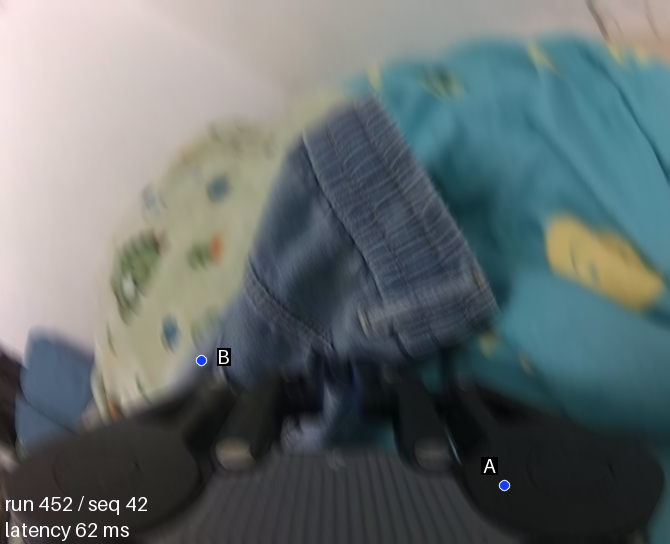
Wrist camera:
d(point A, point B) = 50.9 cm
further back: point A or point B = Point B
